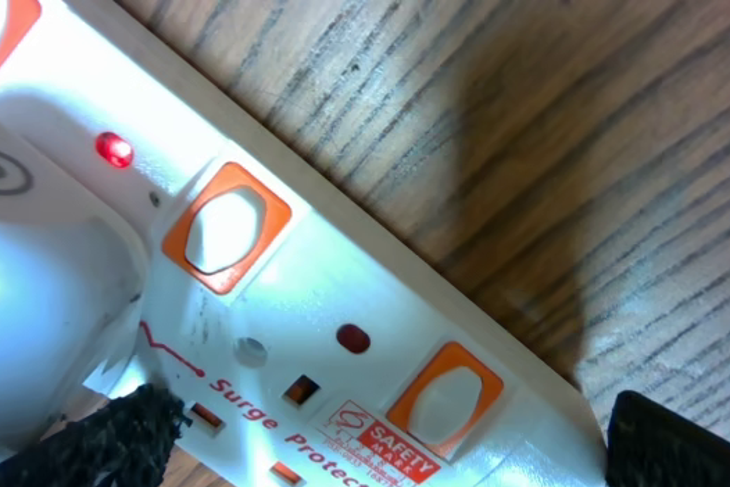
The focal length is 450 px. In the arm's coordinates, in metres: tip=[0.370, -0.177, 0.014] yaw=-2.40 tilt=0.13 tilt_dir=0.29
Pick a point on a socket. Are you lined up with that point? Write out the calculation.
Socket: at (367, 346)
Where the gripper would land: (390, 413)
Offset right in the picture ≈ -0.004 m
Offset up in the picture ≈ 0.018 m
Picture right, in the arm's axes = (cos(yaw), sin(yaw)) = (cos(-2.40), sin(-2.40)) = (-0.737, -0.675)
Picture up, in the arm's axes = (-sin(yaw), cos(yaw)) = (0.675, -0.737)
Move = offset right × picture right + offset up × picture up = -0.004 × (-0.737, -0.675) + 0.018 × (0.675, -0.737) = (0.015, -0.011) m
Target = tip + move = (0.370, -0.177) + (0.015, -0.011) = (0.385, -0.188) m
Distance to move = √(0.015² + (-0.011)²) = 0.019 m
Lined up (within 0.02 m)? 0.019 < 0.02, so yes
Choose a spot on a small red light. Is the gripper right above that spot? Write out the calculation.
Small red light: at (115, 147)
Where the gripper would land: (390, 413)
Offset right in the picture ≈ -0.048 m
Offset up in the picture ≈ 0.054 m
Picture right, in the arm's axes = (cos(yaw), sin(yaw)) = (cos(-2.40), sin(-2.40)) = (-0.737, -0.675)
Picture up, in the arm's axes = (-sin(yaw), cos(yaw)) = (0.675, -0.737)
Move = offset right × picture right + offset up × picture up = -0.048 × (-0.737, -0.675) + 0.054 × (0.675, -0.737) = (0.072, -0.007) m
Target = tip + move = (0.370, -0.177) + (0.072, -0.007) = (0.442, -0.184) m
Distance to move = √(0.072² + (-0.007)²) = 0.072 m
Lined up (within 0.02 m)? 0.072 ≥ 0.02, so no
